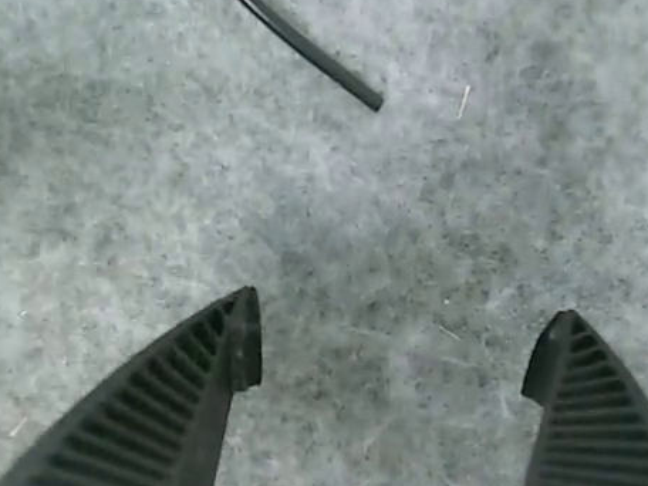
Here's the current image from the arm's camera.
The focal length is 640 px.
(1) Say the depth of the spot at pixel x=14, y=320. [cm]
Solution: ~13.1 cm
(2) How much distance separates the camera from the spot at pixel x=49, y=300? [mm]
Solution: ~132 mm
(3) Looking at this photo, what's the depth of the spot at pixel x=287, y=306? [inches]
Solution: ~5.4 in
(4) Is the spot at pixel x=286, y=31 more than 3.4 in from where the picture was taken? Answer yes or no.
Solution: Yes
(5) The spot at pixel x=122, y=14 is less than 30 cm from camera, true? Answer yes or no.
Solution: Yes
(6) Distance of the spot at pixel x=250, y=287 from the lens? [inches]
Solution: ~5.1 in
